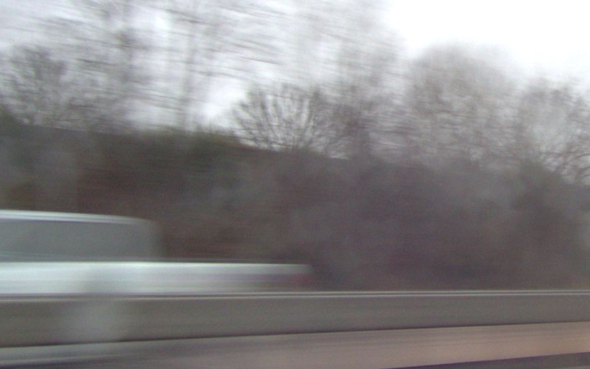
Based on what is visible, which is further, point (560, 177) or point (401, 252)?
point (560, 177)

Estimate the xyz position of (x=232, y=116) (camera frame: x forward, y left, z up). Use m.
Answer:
(25.29, 2.20, 2.39)

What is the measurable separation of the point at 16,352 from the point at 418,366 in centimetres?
238

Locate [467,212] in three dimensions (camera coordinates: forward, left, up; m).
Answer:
(23.63, -6.46, -0.95)

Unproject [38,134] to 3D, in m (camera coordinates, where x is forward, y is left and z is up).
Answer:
(23.02, 8.12, 1.44)

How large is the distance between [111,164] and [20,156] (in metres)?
3.16

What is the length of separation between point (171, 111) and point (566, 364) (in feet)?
63.4

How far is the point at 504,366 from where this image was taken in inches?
166

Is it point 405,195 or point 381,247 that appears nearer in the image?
point 381,247

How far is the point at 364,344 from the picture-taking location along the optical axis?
3.40 m

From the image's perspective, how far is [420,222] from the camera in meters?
27.1

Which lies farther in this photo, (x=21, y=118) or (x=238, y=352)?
(x=21, y=118)

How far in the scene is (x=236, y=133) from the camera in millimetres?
25204

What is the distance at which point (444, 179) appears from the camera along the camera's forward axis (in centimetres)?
2389

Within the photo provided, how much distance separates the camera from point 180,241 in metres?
6.73

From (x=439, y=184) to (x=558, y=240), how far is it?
338 inches

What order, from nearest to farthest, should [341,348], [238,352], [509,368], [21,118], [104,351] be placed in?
[104,351] < [238,352] < [341,348] < [509,368] < [21,118]

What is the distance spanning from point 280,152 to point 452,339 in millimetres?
18650

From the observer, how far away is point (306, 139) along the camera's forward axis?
2693 cm

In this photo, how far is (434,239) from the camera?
23.7 m

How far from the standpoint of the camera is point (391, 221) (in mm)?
26787

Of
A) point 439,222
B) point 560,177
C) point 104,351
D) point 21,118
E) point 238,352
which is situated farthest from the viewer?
point 560,177

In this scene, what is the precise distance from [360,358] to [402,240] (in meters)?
22.7
